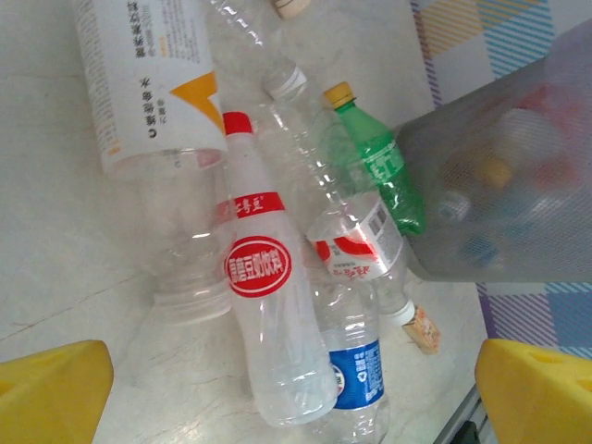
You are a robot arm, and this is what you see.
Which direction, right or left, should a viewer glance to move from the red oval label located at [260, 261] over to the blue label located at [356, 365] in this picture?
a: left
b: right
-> b
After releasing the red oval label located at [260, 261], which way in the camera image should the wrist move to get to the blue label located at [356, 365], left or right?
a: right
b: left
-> a
